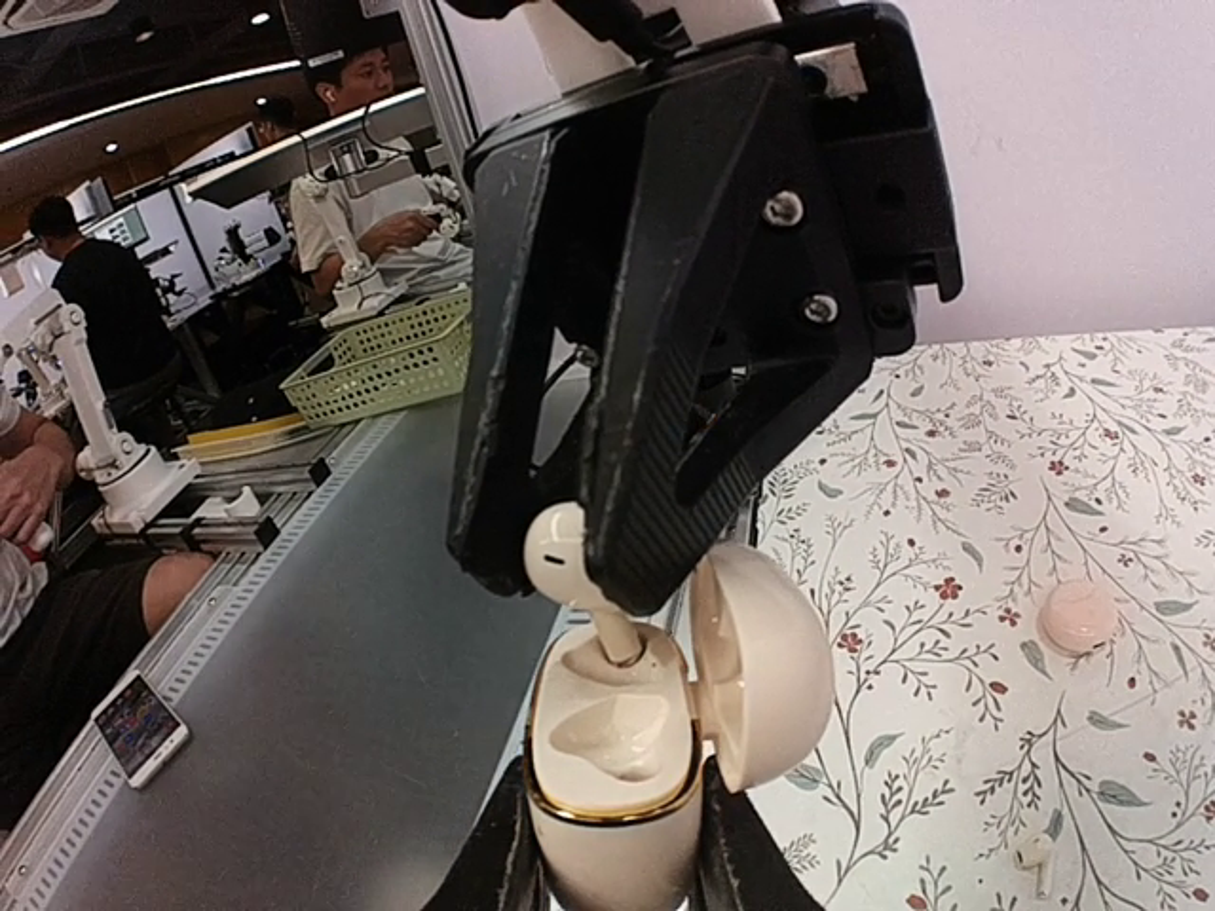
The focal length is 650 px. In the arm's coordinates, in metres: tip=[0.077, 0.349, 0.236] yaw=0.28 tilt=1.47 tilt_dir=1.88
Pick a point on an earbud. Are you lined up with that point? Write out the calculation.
Earbud: pixel (1035, 855)
Where the gripper would land, going straight down: (617, 783)
Error right in the picture ~ 0.149 m
Error up in the picture ~ 0.036 m (measured in the arm's xy plane; from this camera angle, the point appears below the landing spot)
Picture right, in the arm's axes = (cos(yaw), sin(yaw)) = (cos(0.28), sin(0.28)) = (0.961, 0.276)
Picture up, in the arm's axes = (-sin(yaw), cos(yaw)) = (-0.276, 0.961)
Move = error right * picture right + error up * picture up = 0.149 * (0.961, 0.276) + 0.036 * (-0.276, 0.961) = (0.133, 0.076) m
Goal = tip + move = (0.077, 0.349) + (0.133, 0.076) = (0.210, 0.425) m
Distance to move = sqrt(0.133**2 + 0.076**2) = 0.153 m
Lined up (within 0.02 m)? 0.153 >= 0.02, so no
